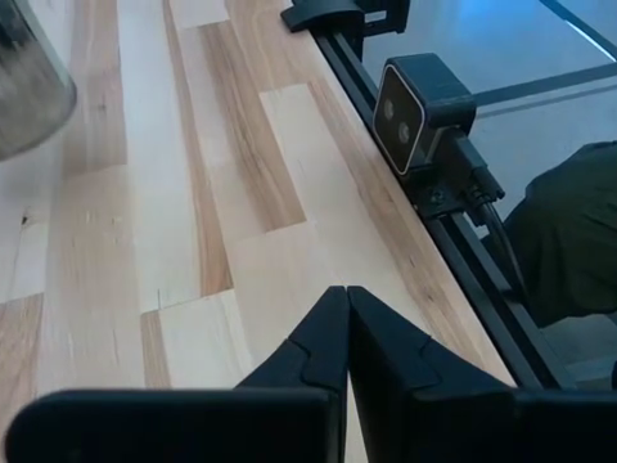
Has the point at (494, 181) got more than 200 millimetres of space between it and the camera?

no

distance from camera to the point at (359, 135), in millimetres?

245 millimetres

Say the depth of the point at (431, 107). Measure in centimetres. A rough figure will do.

17 centimetres

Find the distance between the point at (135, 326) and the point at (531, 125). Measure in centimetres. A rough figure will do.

150 centimetres

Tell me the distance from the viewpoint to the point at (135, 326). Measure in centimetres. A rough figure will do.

18 centimetres

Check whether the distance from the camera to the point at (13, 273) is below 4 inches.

no

